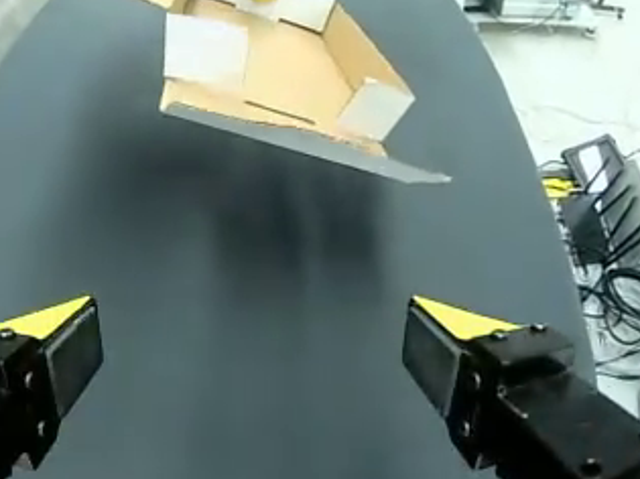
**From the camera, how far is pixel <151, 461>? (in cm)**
25.5 cm

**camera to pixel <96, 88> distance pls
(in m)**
0.443 m

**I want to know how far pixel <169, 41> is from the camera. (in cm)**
18.6 cm

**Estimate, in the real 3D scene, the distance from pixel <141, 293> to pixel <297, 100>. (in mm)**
192 mm

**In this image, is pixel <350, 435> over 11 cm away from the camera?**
Yes

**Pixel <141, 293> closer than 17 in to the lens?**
Yes

